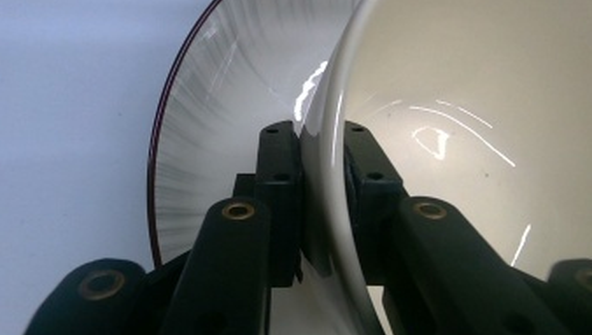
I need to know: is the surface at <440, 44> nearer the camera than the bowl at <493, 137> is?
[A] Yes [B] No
A
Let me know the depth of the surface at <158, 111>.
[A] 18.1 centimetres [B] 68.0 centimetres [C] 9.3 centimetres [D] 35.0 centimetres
C
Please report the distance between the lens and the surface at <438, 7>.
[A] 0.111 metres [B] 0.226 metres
A
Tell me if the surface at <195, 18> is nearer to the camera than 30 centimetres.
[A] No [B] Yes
B
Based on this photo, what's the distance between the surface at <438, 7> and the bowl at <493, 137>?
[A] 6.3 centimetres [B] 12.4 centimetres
A
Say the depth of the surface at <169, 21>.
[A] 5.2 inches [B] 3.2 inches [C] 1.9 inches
A
